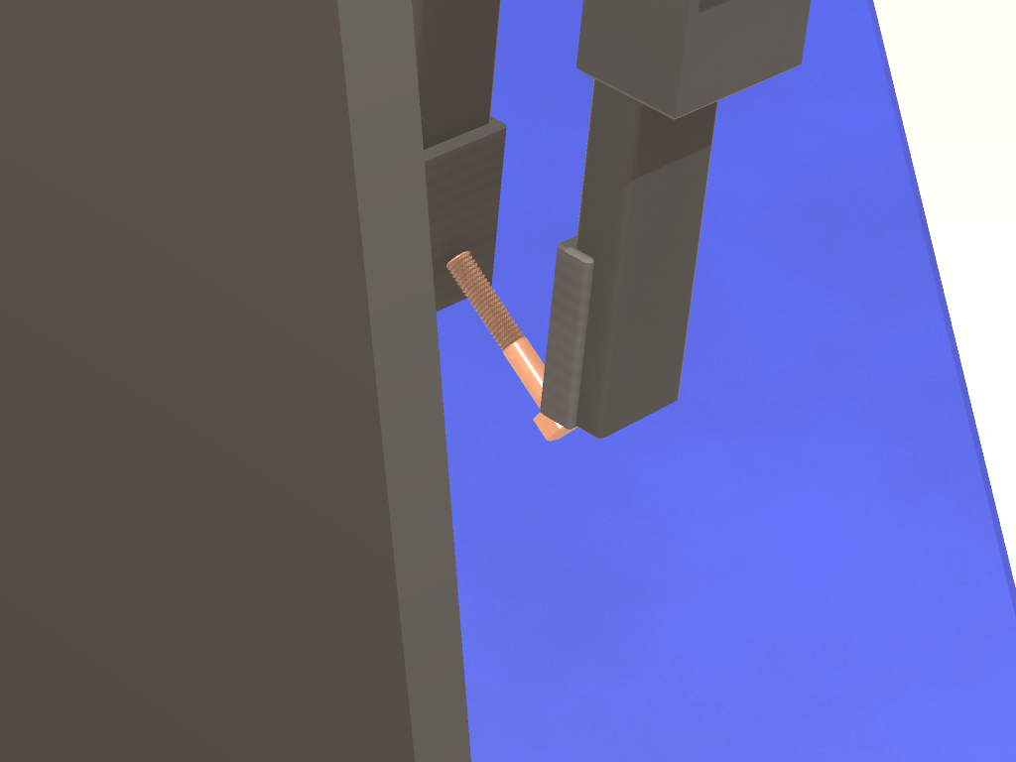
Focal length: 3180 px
The spot at pixel (473, 219) or the spot at pixel (391, 365), which one's closer? Answer in a sentence.
That's the spot at pixel (391, 365).
So how far away from us is the bolt at (505, 335) in this picture? A rough figure will do. Answer in a sentence.
It's 551 millimeters away.
Nearer to camera: the spot at pixel (472, 229), or the spot at pixel (150, 648)? Answer in a sentence.
That would be the spot at pixel (150, 648).
Is the spot at pixel (510, 342) less than 1000 millimeters from the camera?
Yes
hey which is further back, the spot at pixel (547, 395) or the spot at pixel (174, 162)
Answer in a sentence.
The more distant is the spot at pixel (547, 395).
Say how far the spot at pixel (472, 229) is from the bolt at (505, 335). A rough figure will do. Answer in a sentence.
I'd say 21 millimeters.
